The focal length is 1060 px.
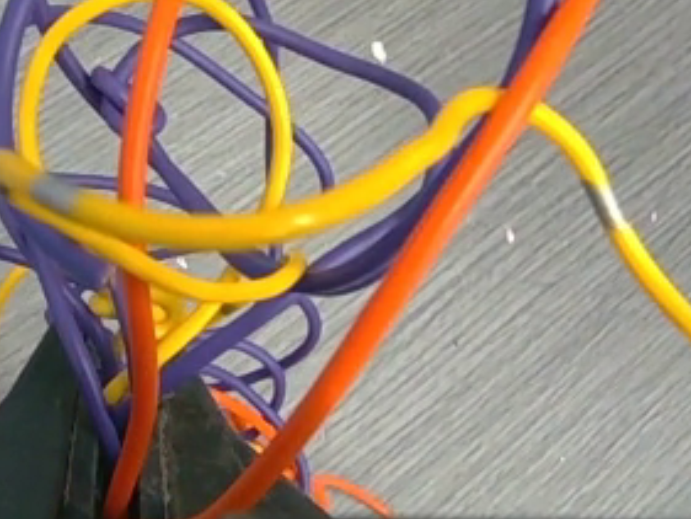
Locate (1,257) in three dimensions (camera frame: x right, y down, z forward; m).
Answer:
(-0.080, 0.000, 0.237)

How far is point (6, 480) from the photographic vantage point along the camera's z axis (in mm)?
86

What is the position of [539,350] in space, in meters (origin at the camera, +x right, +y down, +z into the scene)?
(0.051, 0.025, 0.305)

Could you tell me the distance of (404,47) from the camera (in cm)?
29.5

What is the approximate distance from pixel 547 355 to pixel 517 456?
0.029m

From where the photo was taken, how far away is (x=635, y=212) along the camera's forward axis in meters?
0.325

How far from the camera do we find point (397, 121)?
29.1cm

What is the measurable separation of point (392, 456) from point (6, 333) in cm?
10.5

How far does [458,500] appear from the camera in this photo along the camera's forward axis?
11.41 inches

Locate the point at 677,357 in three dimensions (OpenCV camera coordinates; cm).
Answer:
(9.2, 2.8, 32.7)

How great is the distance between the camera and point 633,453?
316 millimetres

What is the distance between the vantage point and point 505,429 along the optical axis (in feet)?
0.978

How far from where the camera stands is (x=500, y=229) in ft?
0.995

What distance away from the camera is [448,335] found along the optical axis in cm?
29.3
